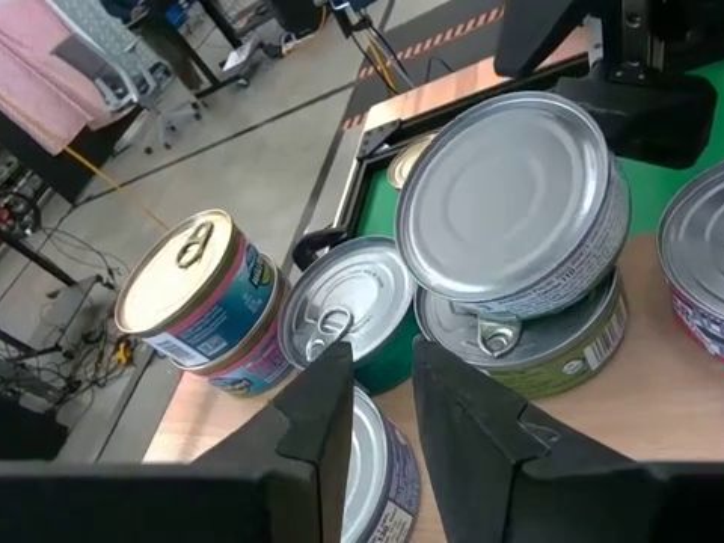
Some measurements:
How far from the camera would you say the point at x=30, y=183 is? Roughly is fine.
Somewhere near 419 cm.
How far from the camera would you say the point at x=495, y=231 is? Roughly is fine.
Somewhere near 18 cm.
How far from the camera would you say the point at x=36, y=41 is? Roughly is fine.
Somewhere near 350 cm.
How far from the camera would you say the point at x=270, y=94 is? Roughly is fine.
Somewhere near 363 cm.
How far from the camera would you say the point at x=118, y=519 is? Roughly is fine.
Somewhere near 3 cm.
